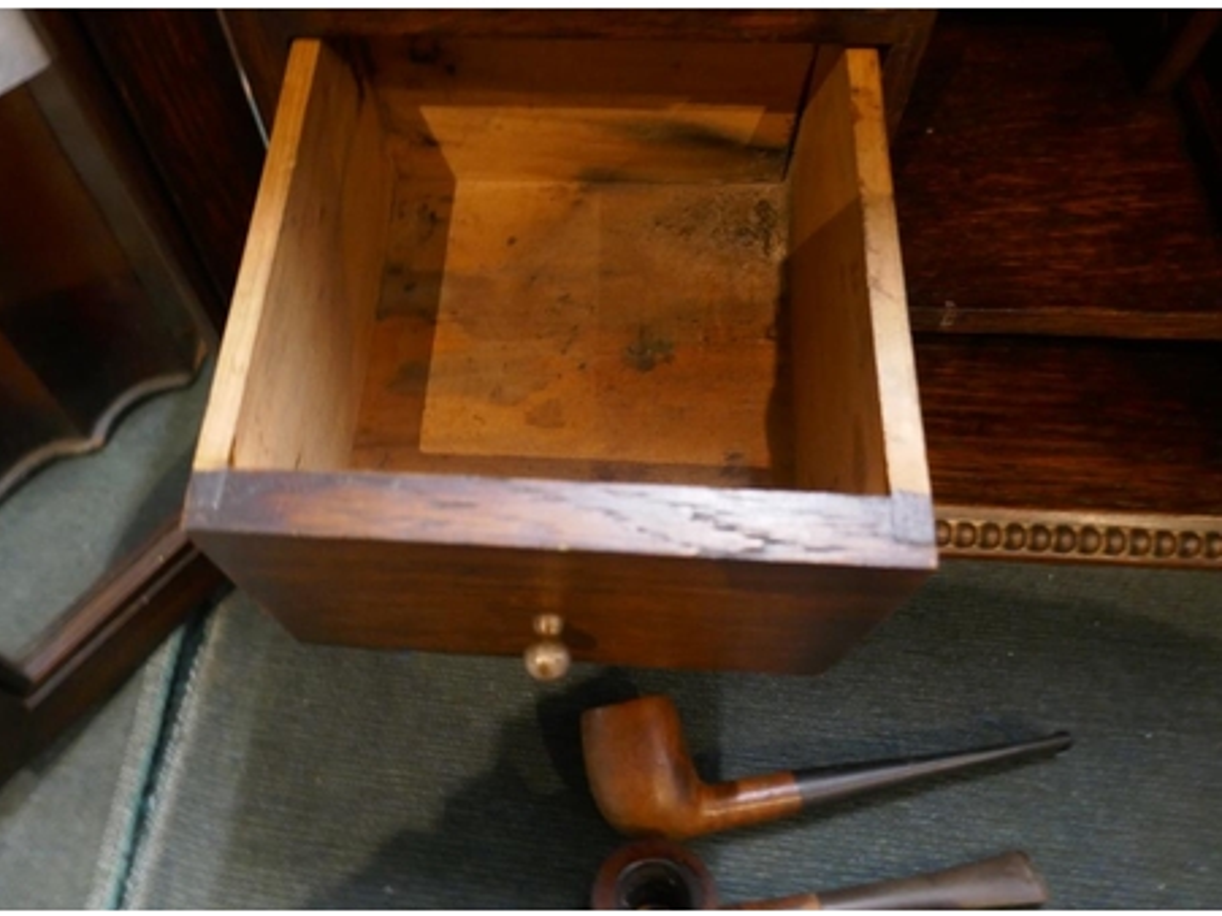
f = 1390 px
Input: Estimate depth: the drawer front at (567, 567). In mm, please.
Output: Around 317 millimetres.
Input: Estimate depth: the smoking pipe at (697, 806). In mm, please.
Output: Around 405 millimetres.
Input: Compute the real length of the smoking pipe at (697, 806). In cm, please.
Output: Around 13.9 centimetres.
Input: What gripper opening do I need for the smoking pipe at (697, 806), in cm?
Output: Around 3.8 centimetres.
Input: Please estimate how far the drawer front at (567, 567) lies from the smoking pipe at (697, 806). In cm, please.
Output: Around 12.3 centimetres.
